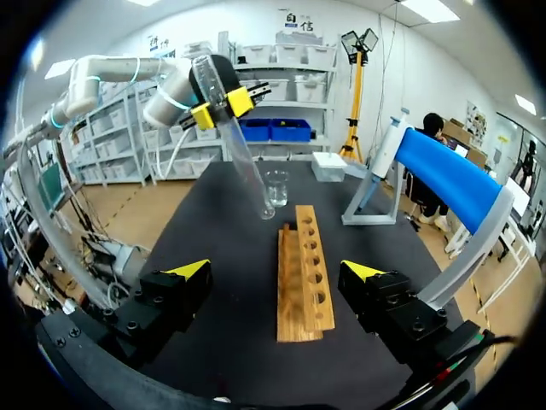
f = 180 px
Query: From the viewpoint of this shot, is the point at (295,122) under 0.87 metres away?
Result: no
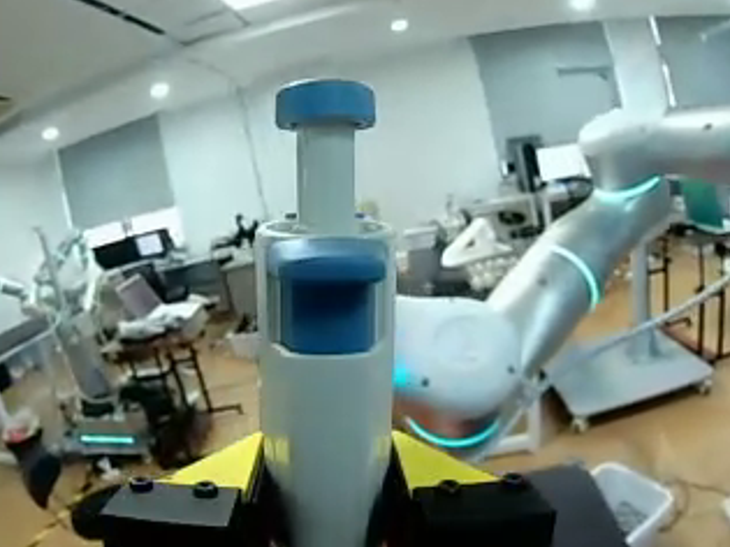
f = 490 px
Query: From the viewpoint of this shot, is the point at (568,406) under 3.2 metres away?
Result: yes
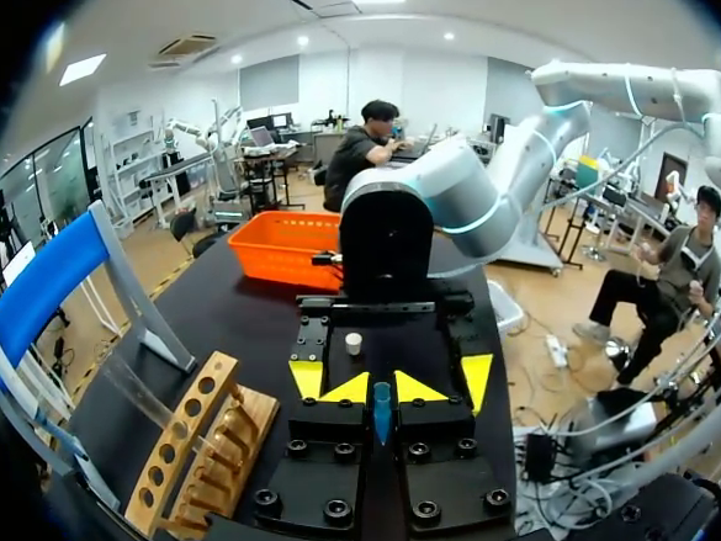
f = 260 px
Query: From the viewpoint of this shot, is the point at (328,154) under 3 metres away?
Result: no
